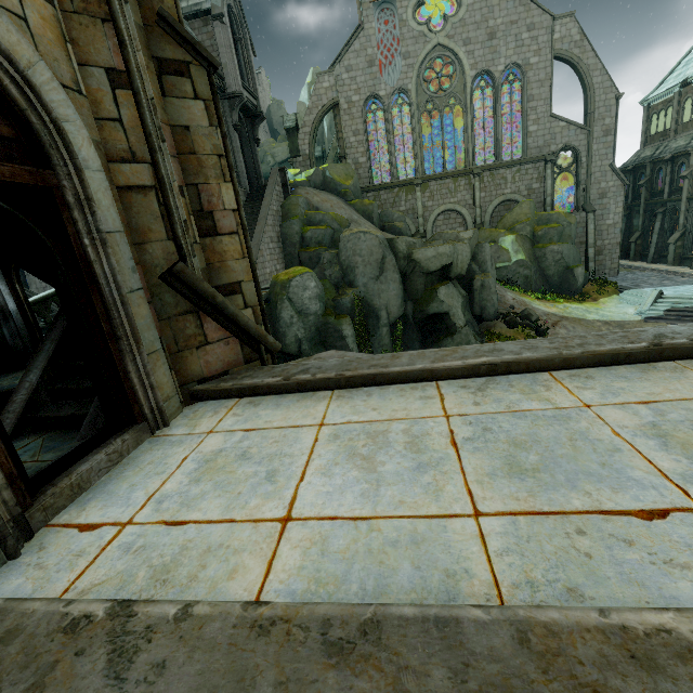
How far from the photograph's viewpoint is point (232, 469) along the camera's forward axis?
317cm

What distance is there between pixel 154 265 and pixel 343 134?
31.1 metres

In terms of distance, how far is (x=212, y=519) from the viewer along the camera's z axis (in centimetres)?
259

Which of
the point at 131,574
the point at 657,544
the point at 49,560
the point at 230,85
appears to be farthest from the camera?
the point at 230,85

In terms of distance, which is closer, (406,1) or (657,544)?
(657,544)

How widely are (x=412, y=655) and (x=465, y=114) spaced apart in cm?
3532

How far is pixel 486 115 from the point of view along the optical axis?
3834 cm

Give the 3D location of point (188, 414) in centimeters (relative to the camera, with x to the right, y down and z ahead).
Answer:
(-204, 87, 448)

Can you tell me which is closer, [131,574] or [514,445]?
[131,574]

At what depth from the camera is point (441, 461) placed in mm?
2832

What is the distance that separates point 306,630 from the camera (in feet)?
4.99

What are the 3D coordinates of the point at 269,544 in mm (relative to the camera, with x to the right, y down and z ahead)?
(-513, 1309, 2295)

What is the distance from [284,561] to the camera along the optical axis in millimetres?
2150

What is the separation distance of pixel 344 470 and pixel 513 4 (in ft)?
123

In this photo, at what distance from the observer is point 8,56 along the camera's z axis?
2803mm

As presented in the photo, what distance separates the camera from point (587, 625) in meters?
1.38

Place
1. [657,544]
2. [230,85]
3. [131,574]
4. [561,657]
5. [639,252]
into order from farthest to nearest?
1. [639,252]
2. [230,85]
3. [131,574]
4. [657,544]
5. [561,657]

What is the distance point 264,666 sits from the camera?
1414 millimetres

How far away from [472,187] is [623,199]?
12329 millimetres

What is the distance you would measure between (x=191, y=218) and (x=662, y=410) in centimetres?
690

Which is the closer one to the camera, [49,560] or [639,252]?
[49,560]

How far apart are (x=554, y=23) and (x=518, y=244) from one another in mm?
16499

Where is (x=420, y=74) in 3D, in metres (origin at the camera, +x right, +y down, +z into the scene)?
(6.01, -22.06, 28.06)
